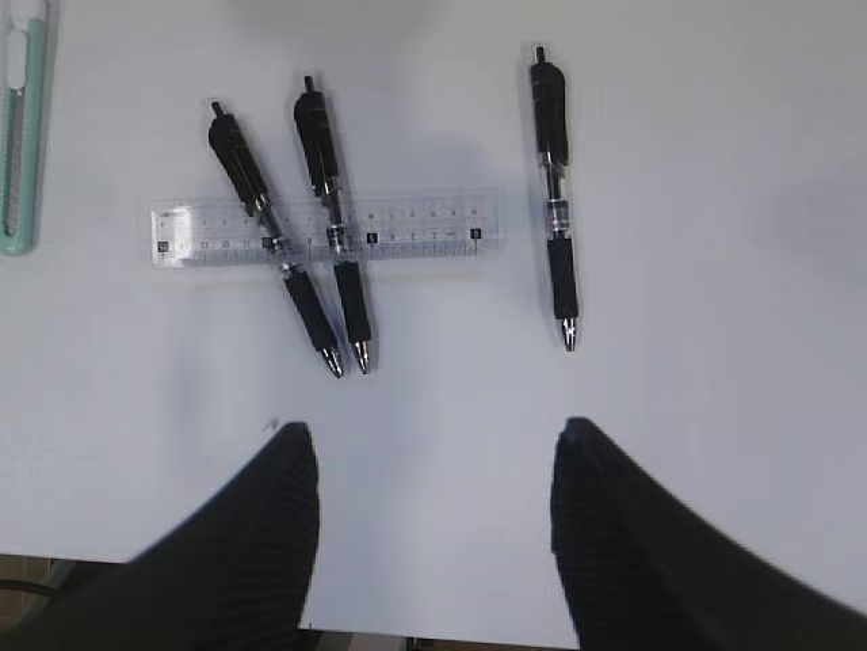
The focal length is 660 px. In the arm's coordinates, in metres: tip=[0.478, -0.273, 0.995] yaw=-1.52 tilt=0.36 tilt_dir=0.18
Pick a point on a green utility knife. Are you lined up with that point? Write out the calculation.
Green utility knife: at (25, 40)
Going straight down, the gripper lands at: (442, 322)
Offset right in the image ~ -0.203 m
Offset up in the image ~ 0.138 m
Image right, in the arm's axes = (cos(yaw), sin(yaw)) = (cos(-1.52), sin(-1.52)) = (0.051, -0.999)
Image up, in the arm's axes = (-sin(yaw), cos(yaw)) = (0.999, 0.051)
Move = offset right * image right + offset up * image up = -0.203 * (0.051, -0.999) + 0.138 * (0.999, 0.051) = (0.128, 0.210) m
Goal = tip + move = (0.478, -0.273) + (0.128, 0.210) = (0.606, -0.063) m
Distance to move = sqrt(0.128**2 + 0.210**2) = 0.246 m
Lined up (within 0.02 m)? 0.246 >= 0.02, so no
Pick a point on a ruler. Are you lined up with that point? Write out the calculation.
Ruler: at (194, 233)
Going straight down, the gripper lands at: (442, 322)
Offset right in the image ~ -0.121 m
Offset up in the image ~ 0.044 m
Image right, in the arm's axes = (cos(yaw), sin(yaw)) = (cos(-1.52), sin(-1.52)) = (0.051, -0.999)
Image up, in the arm's axes = (-sin(yaw), cos(yaw)) = (0.999, 0.051)
Move = offset right * image right + offset up * image up = -0.121 * (0.051, -0.999) + 0.044 * (0.999, 0.051) = (0.038, 0.123) m
Goal = tip + move = (0.478, -0.273) + (0.038, 0.123) = (0.516, -0.150) m
Distance to move = sqrt(0.038**2 + 0.123**2) = 0.129 m
Lined up (within 0.02 m)? 0.129 >= 0.02, so no
